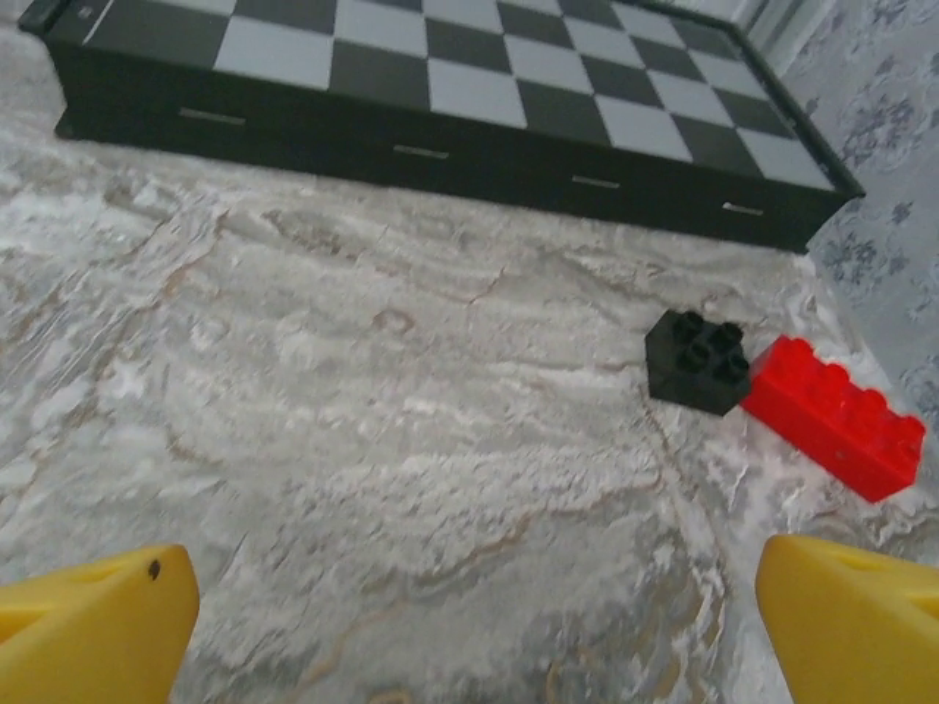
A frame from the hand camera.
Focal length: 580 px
If the image is split into two equal columns numbered 0 and 1 from the right, which holds the red brick at column 837, row 415, column 1 or column 0?
a) column 0 b) column 1
Answer: a)
If I poke the red brick at column 837, row 415 on its left side, will it slide toward the centre of the photo?
a) yes b) no
Answer: b)
